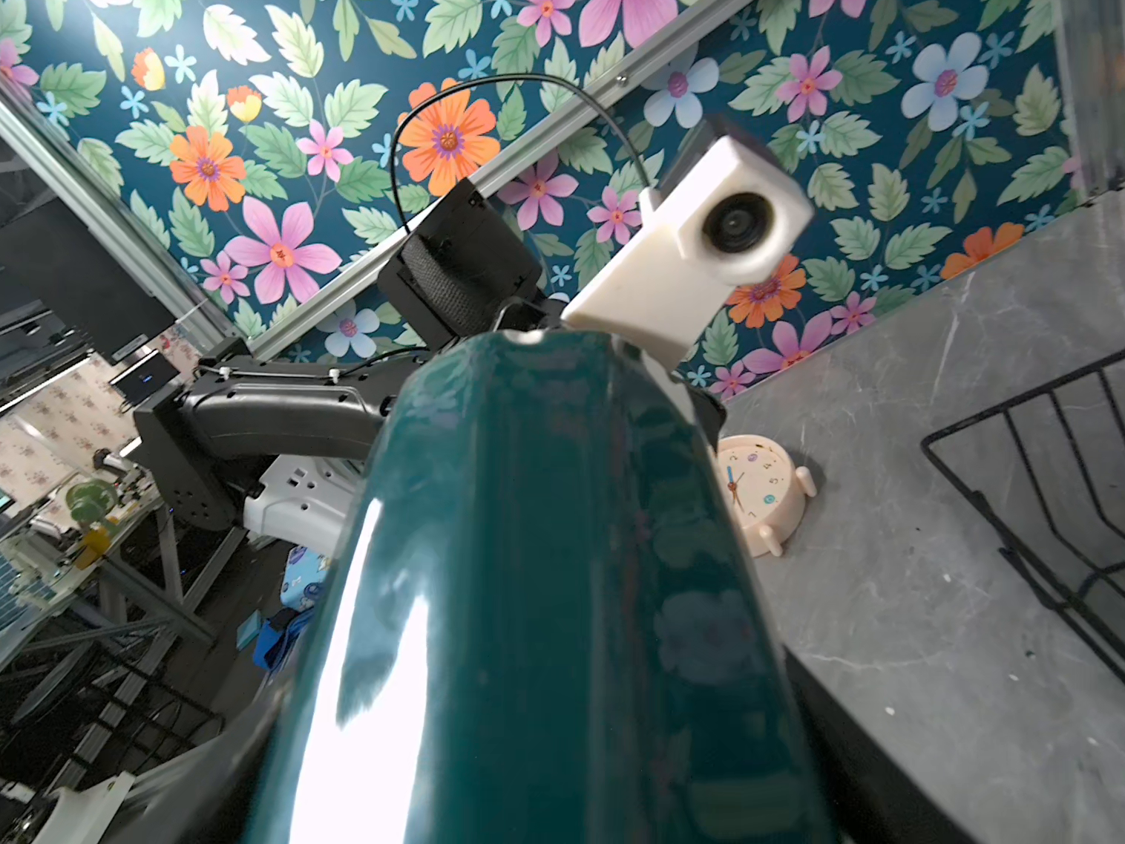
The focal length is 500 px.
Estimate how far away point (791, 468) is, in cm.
48.0
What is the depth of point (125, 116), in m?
0.58
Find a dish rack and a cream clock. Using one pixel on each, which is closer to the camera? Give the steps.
Dish rack: pixel (1120, 551), depth ≈ 32.6 cm
Cream clock: pixel (768, 486), depth ≈ 48.9 cm
Depths: 32.6 < 48.9
Closer: dish rack
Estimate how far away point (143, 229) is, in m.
0.63
